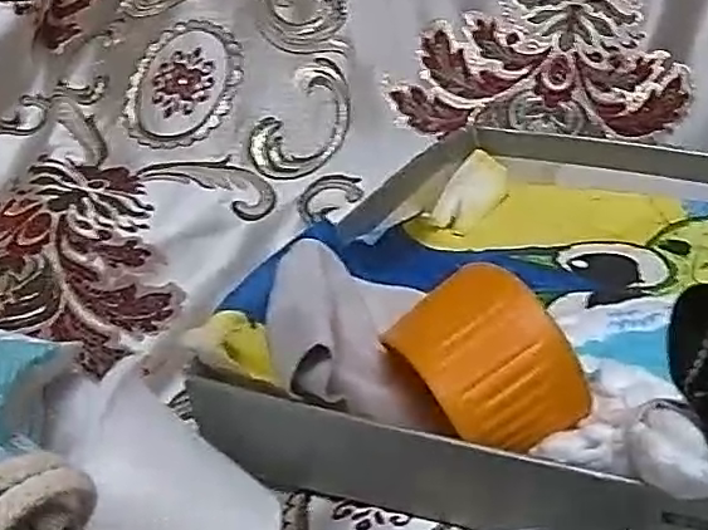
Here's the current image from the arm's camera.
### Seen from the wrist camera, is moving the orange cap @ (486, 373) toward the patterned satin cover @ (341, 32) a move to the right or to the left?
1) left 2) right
1

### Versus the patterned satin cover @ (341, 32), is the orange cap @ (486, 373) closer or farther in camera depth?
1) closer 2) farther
1

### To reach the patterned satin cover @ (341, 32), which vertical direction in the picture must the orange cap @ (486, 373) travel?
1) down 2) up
2

